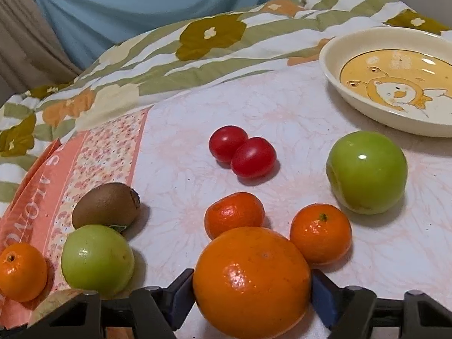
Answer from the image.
Operator: Please compare the kiwi seen at 111,205 and the large orange seen at 251,283 and say which is nearer to the camera.
Robot: the large orange
Operator: So how far away from us is the red tomato seen at 226,140 in this picture?
Robot: 21.9 centimeters
Operator: From the red tomato seen at 226,140, how far is the green apple seen at 366,167?
Robot: 11.5 centimeters
Operator: open gripper how much for the large orange seen at 251,283?
Robot: 5.9 centimeters
